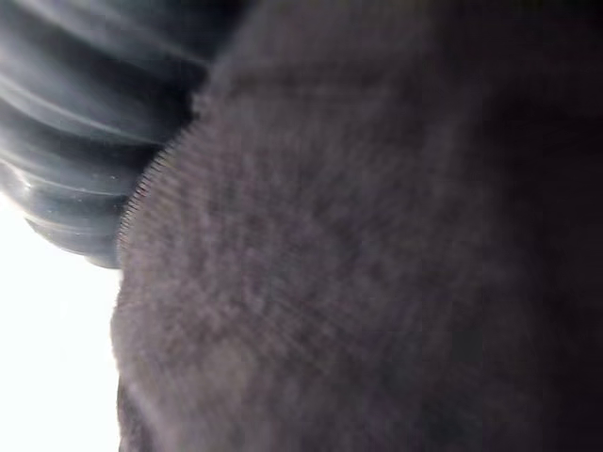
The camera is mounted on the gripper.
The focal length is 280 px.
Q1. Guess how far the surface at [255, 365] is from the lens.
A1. The camera is 6cm from the surface at [255, 365].

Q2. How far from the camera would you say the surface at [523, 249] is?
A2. It's about 4cm away.

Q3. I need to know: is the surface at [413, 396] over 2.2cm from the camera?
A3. yes

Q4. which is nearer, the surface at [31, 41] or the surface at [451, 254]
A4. That's the surface at [451, 254].

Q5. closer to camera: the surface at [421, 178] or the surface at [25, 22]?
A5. The surface at [421, 178], by the look of it.

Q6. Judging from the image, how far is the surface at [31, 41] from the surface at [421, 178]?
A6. Around 10cm.

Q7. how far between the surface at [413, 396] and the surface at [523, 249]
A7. Just about 3cm.

